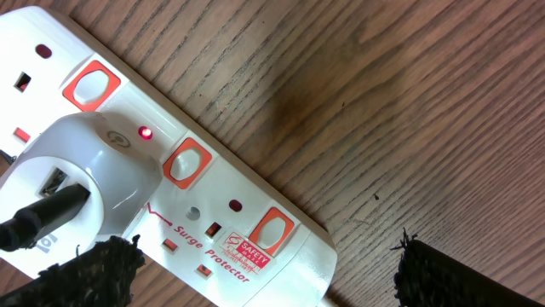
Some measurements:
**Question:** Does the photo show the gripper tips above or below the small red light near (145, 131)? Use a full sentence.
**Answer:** The gripper tips appear below the small red light near (145, 131) in the photo.

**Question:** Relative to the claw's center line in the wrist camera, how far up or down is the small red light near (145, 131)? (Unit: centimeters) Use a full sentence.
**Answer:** For the arm to point straight at the small red light near (145, 131), its up/down shift in the gripper's own frame is 2.6 centimeters up.

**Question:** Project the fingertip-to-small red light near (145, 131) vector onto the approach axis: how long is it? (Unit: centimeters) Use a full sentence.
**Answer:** The axial distance from the jaws to the small red light near (145, 131) is 5.0 centimeters.

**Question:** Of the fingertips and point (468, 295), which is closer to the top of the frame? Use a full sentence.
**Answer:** The fingertips are closer to the top edge than point (468, 295).

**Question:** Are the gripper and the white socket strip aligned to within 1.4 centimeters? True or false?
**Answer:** False.

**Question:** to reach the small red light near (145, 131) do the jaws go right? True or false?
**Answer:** False.

